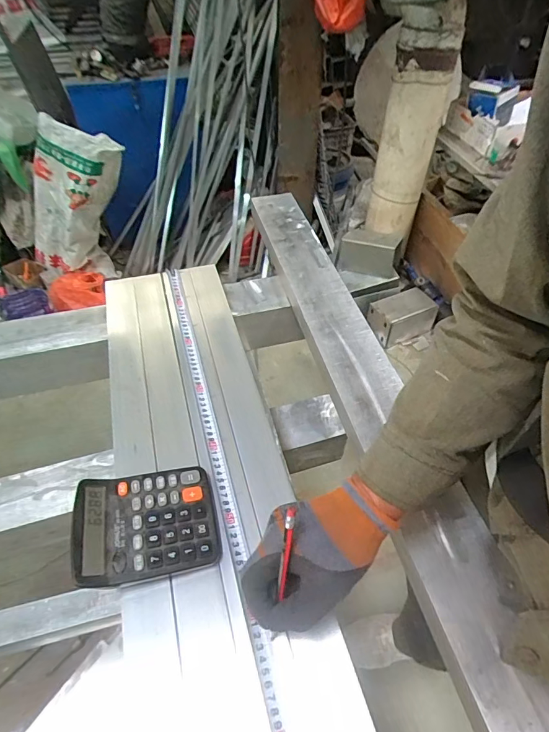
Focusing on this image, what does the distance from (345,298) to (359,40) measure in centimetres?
123.2

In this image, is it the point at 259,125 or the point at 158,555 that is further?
the point at 259,125

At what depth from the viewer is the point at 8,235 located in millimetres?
1884

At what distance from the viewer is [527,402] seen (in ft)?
1.221

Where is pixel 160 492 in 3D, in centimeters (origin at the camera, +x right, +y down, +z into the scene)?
(-12.9, 14.4, 49.0)

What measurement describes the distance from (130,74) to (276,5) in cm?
58.2

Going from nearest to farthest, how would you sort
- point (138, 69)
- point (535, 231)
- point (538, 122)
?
point (538, 122)
point (535, 231)
point (138, 69)

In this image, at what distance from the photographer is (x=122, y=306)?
2.393ft

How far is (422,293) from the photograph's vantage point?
174.8 cm

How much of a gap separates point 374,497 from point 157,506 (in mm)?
243

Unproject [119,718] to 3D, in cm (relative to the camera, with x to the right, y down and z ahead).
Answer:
(-32.4, 74.1, 90.3)

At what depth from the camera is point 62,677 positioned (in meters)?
1.026

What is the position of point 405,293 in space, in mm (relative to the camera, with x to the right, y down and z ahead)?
(531, -293, 1745)

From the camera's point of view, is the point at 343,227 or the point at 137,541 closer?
the point at 137,541

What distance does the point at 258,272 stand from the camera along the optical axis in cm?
200.9

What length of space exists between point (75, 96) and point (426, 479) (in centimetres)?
192.5

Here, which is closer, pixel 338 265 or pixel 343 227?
pixel 338 265

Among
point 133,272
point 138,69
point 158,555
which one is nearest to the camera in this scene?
point 158,555

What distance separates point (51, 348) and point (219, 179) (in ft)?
4.898

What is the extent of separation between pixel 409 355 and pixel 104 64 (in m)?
1.624

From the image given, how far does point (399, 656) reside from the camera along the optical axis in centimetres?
102.3

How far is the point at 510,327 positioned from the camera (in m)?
0.355

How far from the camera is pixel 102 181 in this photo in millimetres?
1593
